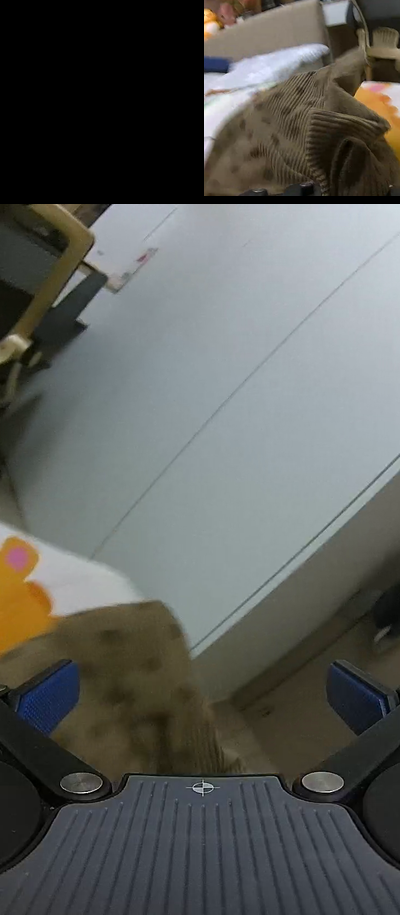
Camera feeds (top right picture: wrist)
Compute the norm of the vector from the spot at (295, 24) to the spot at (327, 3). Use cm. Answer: 25.1
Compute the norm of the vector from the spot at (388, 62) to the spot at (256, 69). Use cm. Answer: 68.5
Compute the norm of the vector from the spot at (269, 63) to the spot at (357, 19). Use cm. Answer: 60.4
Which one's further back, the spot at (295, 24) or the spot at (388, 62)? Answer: spot at (295, 24)
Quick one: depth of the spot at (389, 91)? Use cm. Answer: 34.7
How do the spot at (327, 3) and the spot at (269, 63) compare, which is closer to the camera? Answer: spot at (269, 63)
